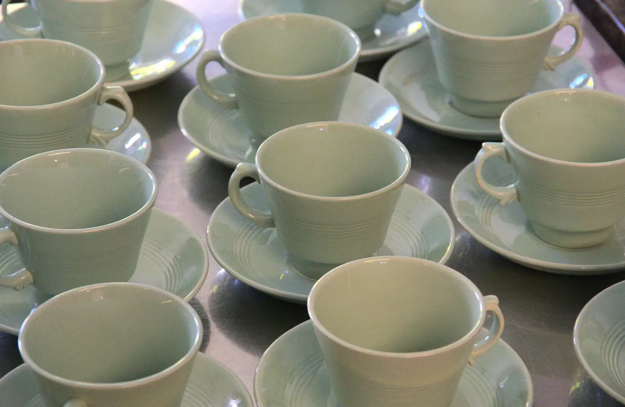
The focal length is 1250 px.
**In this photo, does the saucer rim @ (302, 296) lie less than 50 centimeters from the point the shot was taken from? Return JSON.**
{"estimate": false}

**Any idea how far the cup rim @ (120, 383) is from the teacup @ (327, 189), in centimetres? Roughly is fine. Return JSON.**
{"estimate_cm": 25}

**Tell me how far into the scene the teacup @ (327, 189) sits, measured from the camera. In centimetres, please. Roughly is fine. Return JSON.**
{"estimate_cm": 79}

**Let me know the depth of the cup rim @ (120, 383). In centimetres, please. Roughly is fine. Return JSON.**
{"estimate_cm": 57}

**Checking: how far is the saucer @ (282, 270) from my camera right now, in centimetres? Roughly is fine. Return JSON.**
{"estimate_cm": 76}

